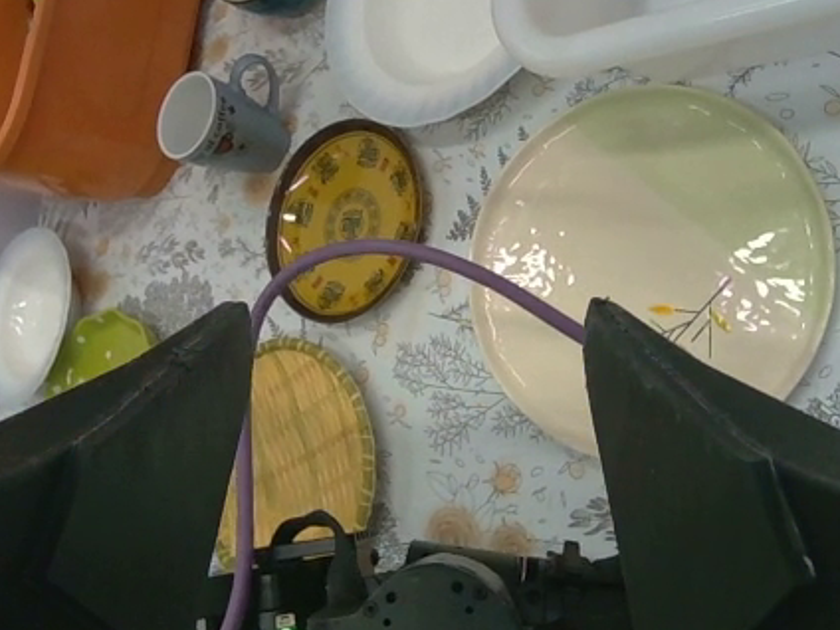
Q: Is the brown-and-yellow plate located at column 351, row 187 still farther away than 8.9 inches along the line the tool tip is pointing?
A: yes
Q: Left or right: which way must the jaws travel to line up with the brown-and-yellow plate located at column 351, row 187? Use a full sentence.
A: Measured against the claw, the brown-and-yellow plate located at column 351, row 187 lies left.
